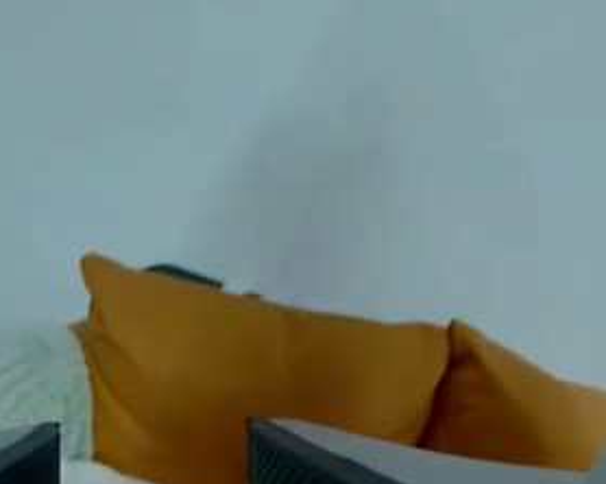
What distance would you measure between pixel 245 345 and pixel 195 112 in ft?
1.51

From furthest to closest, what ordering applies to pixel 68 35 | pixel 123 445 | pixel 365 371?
pixel 68 35 > pixel 365 371 > pixel 123 445

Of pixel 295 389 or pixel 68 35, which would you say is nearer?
pixel 295 389

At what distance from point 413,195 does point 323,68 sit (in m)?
0.28

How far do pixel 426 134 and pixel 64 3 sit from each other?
0.84 meters

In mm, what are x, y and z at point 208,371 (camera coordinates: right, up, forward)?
(-98, -148, 349)

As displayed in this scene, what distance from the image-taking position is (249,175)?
619 mm

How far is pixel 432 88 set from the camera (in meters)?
0.64

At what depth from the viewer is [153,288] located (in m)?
0.39

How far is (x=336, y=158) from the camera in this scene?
0.63 metres

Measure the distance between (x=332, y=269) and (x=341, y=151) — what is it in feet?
0.70

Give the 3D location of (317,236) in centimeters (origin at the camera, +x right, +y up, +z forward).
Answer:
(2.6, 1.0, 63.4)

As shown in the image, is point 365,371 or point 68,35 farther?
point 68,35

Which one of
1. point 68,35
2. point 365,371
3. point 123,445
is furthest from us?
point 68,35

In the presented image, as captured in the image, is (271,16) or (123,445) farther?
(271,16)

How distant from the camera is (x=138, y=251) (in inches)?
23.76

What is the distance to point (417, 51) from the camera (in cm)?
63.8

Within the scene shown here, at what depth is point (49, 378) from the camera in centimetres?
25.8

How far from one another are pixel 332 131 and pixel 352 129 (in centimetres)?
3.6

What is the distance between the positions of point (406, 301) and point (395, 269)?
0.217 ft

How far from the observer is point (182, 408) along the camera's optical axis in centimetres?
32.8

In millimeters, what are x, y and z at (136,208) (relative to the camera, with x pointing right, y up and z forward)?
(-324, 73, 600)

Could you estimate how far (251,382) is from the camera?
0.36 meters
